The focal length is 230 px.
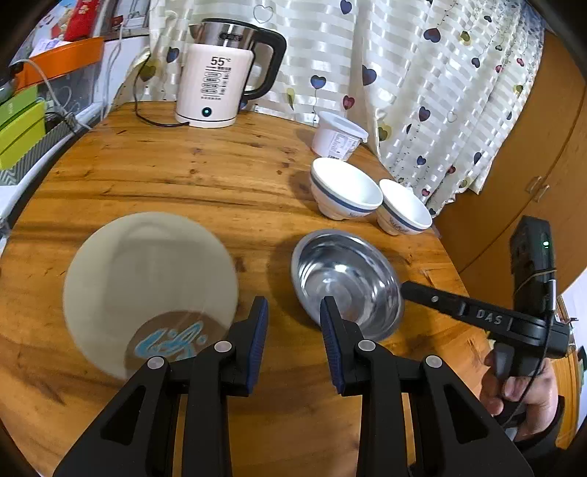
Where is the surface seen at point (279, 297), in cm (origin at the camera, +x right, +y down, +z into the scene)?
(-1.2, 5.1, 21.8)

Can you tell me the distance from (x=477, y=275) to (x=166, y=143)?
122.1 cm

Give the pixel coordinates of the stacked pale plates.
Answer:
(146,286)

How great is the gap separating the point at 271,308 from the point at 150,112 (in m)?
0.520

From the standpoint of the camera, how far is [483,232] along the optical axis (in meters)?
0.758

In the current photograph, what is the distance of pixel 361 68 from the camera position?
1.558 feet

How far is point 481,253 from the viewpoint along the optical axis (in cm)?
76.6

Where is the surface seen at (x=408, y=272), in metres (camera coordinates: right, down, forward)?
(0.183, 0.040, 0.318)

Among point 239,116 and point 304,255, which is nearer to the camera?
point 304,255

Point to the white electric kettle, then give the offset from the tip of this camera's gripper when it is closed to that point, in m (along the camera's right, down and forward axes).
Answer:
(217,87), offset (-0.143, -0.338, 0.207)

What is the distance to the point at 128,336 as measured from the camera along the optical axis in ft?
0.393

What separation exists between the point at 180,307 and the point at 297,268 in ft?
0.338

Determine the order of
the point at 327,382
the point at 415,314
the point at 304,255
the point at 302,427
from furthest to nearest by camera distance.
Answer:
1. the point at 415,314
2. the point at 304,255
3. the point at 327,382
4. the point at 302,427

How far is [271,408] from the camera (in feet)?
0.481

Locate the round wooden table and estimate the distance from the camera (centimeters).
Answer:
(206,176), 29.6 centimeters

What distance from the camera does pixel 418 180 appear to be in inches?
35.83

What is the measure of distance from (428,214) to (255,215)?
29.5 cm

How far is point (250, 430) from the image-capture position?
0.424 ft

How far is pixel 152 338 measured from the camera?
12.7cm

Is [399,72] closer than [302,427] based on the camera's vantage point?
No
